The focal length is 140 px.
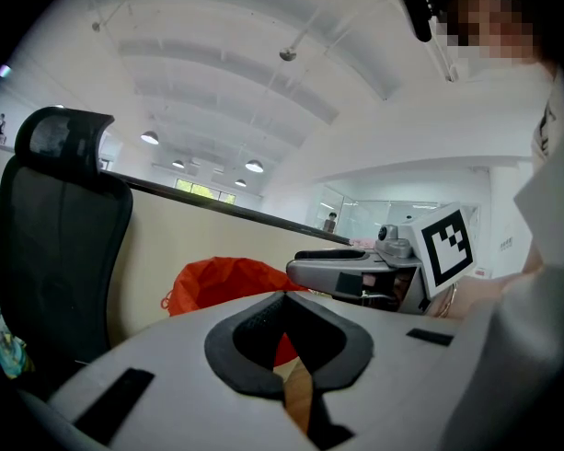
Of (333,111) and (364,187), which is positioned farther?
(364,187)

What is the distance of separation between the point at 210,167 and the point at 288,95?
13.994 ft

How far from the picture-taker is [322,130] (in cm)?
304.8

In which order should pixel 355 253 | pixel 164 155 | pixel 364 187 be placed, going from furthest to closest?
pixel 164 155
pixel 364 187
pixel 355 253

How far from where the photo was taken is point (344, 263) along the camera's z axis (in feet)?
0.41

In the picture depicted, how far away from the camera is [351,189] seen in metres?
3.89

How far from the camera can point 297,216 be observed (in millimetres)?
3744

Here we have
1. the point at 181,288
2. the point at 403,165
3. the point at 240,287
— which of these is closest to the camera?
the point at 181,288

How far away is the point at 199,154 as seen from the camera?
15.661ft

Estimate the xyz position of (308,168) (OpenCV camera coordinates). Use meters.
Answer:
(0.682, -1.453, 3.352)

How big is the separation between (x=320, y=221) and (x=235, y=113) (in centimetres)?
372.7

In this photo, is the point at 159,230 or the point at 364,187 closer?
the point at 159,230

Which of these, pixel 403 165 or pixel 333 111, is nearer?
pixel 403 165

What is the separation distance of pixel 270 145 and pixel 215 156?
2452mm

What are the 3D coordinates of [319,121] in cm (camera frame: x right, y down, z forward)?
(91.4, -254.3, 281.7)

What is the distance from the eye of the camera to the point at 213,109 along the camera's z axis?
2.81 metres

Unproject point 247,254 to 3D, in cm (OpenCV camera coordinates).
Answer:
(-11.3, 9.4, 43.5)

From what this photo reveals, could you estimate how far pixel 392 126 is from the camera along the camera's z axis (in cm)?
144.2

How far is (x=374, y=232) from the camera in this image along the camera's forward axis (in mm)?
3293

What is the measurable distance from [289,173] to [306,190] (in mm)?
1034

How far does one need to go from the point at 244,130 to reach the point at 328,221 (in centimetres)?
350.0

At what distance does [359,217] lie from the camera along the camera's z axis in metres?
3.82

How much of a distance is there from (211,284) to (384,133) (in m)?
2.62
